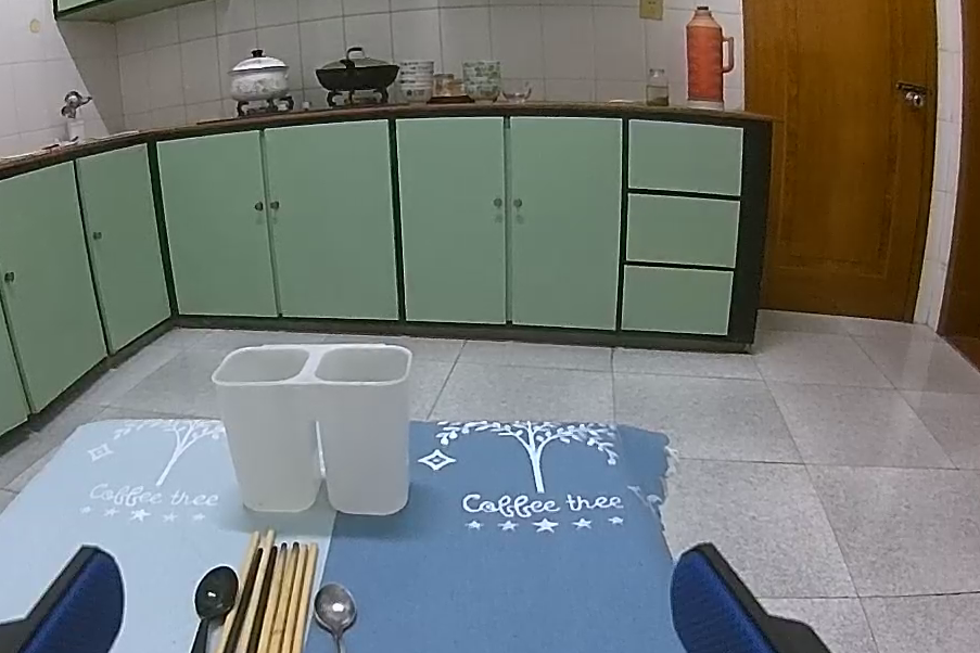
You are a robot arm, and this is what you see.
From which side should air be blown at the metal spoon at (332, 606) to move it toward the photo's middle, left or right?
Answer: left
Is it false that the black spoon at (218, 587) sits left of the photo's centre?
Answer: no
